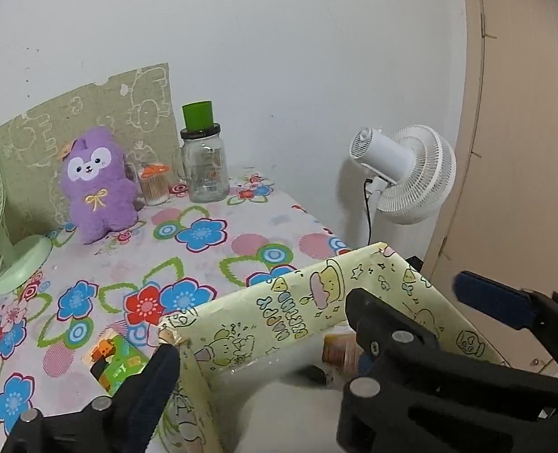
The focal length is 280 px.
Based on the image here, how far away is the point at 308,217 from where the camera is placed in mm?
458

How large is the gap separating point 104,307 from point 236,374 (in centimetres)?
21.2

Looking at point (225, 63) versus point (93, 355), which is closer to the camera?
point (93, 355)

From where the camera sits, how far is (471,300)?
4.82 inches

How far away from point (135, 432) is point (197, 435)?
0.225 feet

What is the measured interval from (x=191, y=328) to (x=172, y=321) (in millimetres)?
15

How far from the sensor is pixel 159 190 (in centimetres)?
51.7

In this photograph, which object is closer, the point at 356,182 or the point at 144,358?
the point at 144,358

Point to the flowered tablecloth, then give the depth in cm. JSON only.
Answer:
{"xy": [173, 274], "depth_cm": 34.7}

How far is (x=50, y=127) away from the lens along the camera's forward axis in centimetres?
40.1

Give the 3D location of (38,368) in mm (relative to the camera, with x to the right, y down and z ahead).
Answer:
(-295, 156, 208)

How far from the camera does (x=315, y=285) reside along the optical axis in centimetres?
21.0

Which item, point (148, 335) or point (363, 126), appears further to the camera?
point (363, 126)

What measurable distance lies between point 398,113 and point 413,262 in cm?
83.7

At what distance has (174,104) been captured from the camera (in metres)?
0.525

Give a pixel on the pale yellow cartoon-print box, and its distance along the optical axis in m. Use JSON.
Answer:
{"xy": [287, 301], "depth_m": 0.203}

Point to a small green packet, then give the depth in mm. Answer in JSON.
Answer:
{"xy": [114, 357], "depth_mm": 210}

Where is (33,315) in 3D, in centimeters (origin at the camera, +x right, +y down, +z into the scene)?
(-36.9, 11.4, 27.7)

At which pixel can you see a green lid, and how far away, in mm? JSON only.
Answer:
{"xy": [198, 116], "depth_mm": 438}

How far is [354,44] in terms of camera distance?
2.057 feet

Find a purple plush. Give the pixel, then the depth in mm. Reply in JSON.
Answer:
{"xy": [97, 184], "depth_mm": 412}

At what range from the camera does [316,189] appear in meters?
0.815
